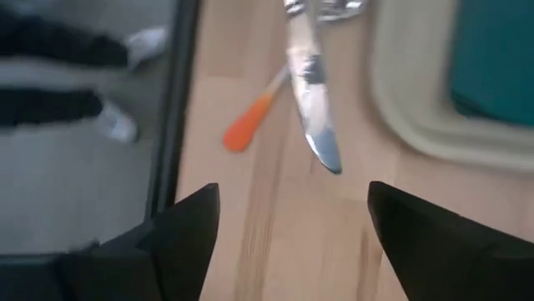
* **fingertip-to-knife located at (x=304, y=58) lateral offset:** Right by 2 centimeters.
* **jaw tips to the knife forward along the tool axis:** 14 centimeters.
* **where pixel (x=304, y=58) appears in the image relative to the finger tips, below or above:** Above.
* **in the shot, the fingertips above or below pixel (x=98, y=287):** Above.
